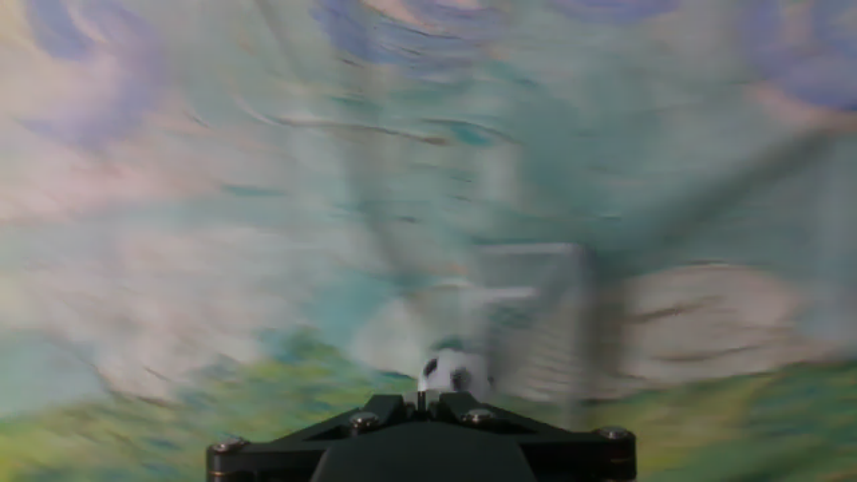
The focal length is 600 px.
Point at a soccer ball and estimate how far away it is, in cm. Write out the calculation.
Location: (453, 368)
Endpoints: (424, 368), (490, 378)
Apparent span = √((490 − 424)² + (378 − 368)²) = 67 px
True span ≈ 3.2 cm
Depth = focal length × true span / apparent span = 600 × 3.2 / 67 = 28.7 cm
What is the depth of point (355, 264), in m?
0.277
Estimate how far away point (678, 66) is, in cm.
26.2
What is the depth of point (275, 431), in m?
0.295
